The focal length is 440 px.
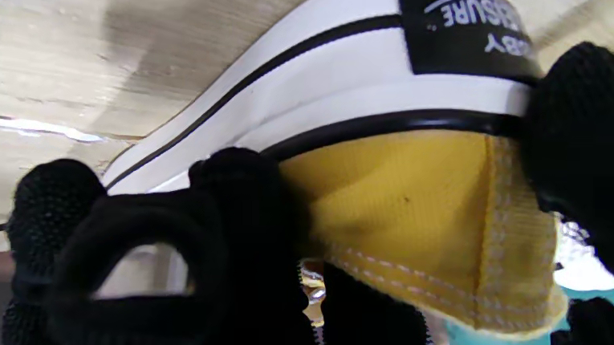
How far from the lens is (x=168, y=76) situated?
117 millimetres

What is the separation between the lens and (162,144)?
139mm

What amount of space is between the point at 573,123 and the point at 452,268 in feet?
0.096

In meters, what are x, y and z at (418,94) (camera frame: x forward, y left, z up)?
(0.077, -0.018, 0.013)

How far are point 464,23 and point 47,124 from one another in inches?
4.94

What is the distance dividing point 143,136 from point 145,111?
0.065 feet

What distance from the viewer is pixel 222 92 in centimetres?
11.4

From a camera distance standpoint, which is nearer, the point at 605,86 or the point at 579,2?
the point at 605,86

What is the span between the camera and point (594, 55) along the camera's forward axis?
0.246 ft

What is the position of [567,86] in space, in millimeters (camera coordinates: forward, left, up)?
(75, -40, 13)

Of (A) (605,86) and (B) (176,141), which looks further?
(B) (176,141)

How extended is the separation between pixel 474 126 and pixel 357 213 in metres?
0.024

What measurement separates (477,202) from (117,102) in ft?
0.337

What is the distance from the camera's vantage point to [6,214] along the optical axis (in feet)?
0.803

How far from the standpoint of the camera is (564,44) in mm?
135

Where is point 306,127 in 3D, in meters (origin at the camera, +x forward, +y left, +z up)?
(0.082, 0.000, 0.008)

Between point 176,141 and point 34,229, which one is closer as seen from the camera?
point 34,229

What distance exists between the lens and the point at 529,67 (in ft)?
0.274

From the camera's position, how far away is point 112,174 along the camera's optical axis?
0.563 feet

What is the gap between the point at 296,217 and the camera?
8.2cm
